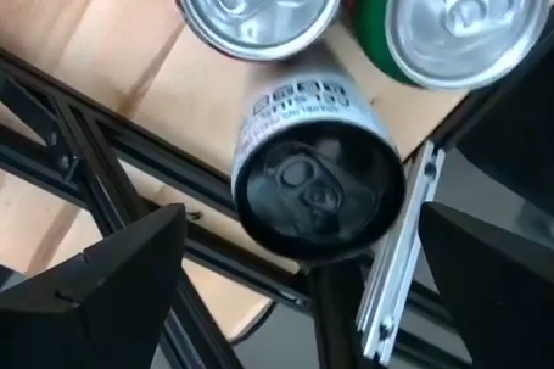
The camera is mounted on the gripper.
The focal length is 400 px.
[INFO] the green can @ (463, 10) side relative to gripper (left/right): right
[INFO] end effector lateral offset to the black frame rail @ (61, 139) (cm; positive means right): -13
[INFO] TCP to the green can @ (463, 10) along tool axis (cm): 4
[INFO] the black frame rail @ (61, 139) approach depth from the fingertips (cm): 12
